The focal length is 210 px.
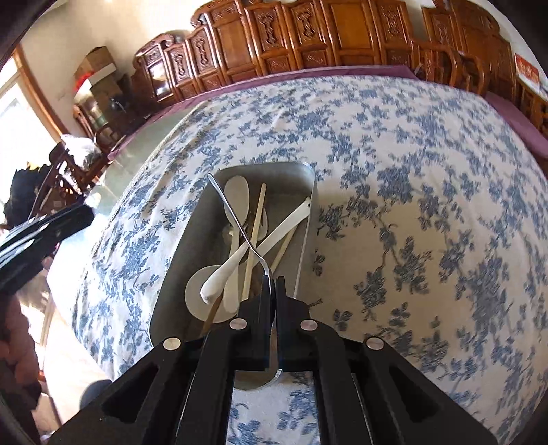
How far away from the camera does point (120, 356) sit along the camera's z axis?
7.55 inches

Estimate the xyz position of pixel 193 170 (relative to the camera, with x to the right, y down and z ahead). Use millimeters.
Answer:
(-148, -113, 364)

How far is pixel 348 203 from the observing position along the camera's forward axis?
22.9 centimetres

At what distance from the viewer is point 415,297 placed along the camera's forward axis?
15.2cm

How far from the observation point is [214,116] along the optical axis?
0.499 metres

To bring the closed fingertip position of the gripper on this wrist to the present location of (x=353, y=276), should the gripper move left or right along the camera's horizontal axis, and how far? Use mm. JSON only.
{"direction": "right", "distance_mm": 74}

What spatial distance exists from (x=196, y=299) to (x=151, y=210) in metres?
0.244

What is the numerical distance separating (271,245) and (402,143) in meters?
0.257

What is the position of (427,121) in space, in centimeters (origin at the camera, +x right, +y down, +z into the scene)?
(29.3, -20.8, 27.8)

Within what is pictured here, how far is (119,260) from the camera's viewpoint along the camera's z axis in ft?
0.959

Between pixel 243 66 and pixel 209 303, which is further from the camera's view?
pixel 243 66

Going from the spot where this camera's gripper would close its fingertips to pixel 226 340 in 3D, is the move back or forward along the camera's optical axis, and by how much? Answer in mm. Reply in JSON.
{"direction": "back", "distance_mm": 62}

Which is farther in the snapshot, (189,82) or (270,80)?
(189,82)

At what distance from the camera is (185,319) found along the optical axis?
0.189m

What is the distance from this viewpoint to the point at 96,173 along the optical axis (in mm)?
1196

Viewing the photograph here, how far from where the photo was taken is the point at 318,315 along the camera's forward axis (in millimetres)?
173

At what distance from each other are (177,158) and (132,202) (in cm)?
13.8

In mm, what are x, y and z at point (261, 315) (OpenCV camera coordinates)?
(-5, 37, 88)

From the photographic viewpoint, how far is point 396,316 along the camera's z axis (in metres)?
0.150

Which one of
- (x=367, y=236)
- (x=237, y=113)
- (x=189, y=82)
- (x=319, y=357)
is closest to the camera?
(x=319, y=357)

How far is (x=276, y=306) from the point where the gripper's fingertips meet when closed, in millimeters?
34

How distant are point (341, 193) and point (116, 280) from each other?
14.08 inches

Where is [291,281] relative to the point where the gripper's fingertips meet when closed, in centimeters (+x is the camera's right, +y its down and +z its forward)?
(1.7, 1.2, 6.9)

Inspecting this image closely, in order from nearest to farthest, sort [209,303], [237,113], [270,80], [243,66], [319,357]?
[319,357] → [209,303] → [237,113] → [270,80] → [243,66]

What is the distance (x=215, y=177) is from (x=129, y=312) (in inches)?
8.68

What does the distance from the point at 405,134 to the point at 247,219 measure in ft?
0.929

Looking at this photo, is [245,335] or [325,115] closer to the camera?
[245,335]
